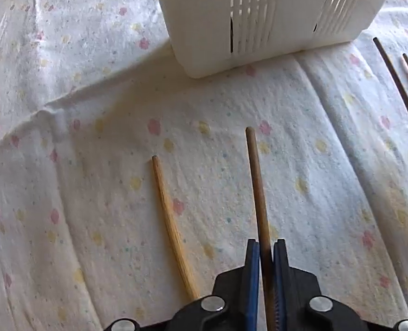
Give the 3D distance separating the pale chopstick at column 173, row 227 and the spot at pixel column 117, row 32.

15.3 centimetres

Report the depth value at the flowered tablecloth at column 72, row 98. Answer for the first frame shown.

18.8 centimetres

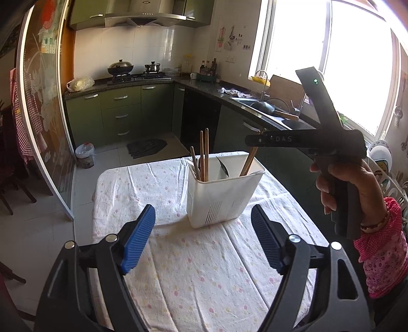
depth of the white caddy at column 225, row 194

28.9 centimetres

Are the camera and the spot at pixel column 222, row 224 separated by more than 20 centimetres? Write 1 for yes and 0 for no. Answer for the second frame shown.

1

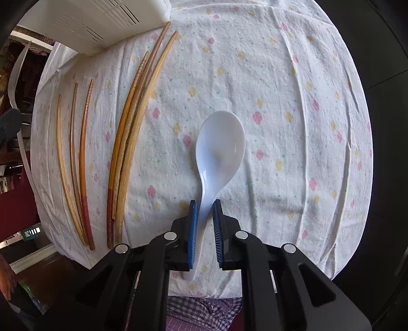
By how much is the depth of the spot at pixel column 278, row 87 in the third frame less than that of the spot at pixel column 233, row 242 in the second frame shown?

21.7 centimetres

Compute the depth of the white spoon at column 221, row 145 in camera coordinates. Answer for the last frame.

11.9 centimetres

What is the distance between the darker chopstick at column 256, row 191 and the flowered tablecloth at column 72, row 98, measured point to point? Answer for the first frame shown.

14.5 centimetres

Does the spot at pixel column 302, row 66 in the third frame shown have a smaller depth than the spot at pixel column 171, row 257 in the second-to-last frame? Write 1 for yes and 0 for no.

1

